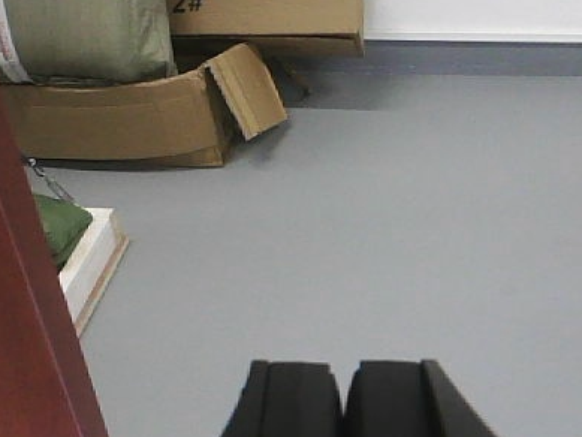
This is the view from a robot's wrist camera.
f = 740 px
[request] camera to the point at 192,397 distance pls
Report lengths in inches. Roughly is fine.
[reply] Around 52 in.
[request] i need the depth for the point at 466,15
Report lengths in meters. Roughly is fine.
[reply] Around 2.17 m.
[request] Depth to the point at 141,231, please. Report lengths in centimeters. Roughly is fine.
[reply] Around 172 cm.
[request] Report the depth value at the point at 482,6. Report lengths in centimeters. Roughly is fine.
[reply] Around 215 cm.
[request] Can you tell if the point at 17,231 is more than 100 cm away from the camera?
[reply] No.
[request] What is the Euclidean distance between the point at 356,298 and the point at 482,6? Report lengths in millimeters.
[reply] Around 1111 mm.
